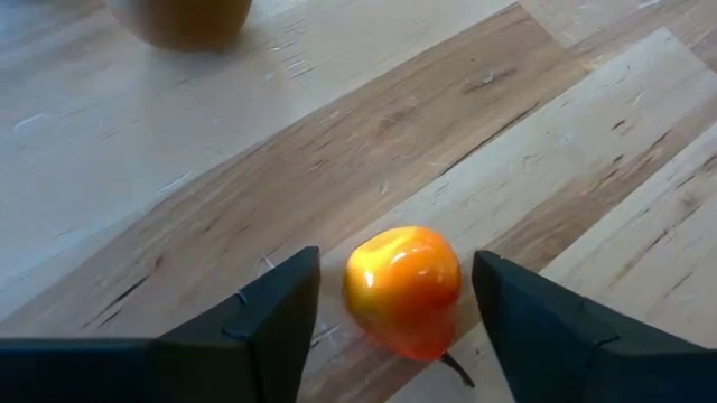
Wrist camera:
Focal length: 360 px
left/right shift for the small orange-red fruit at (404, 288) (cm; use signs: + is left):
-0.1
